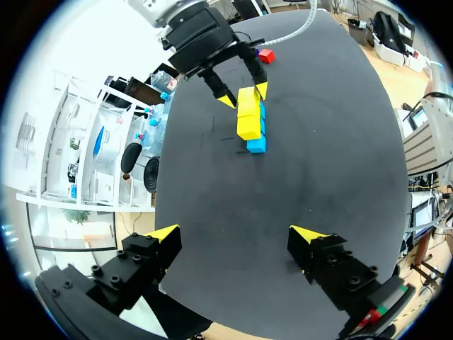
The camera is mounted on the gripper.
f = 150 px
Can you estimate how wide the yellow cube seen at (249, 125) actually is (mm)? 36 millimeters.
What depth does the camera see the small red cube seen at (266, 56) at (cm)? 29.6 centimeters.
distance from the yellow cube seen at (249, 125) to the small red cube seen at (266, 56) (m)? 0.252 meters.
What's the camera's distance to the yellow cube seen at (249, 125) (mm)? 223 millimeters.
